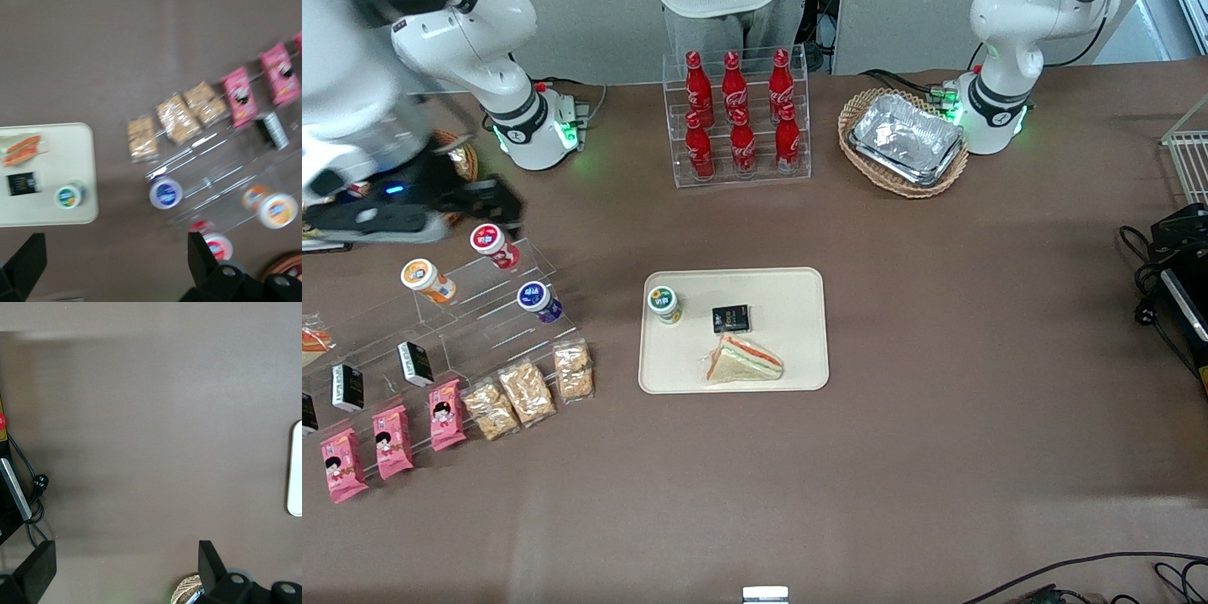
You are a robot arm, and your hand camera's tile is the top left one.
Along the approach vector, what's the offset from the TCP to the green gum at (69, 195)?
[a] 21.3cm [b] 38.5cm
[b]
How far across, left or right, is the green gum at (69, 195) from the jaws?
[a] left 13.9cm [b] right 13.9cm
[a]
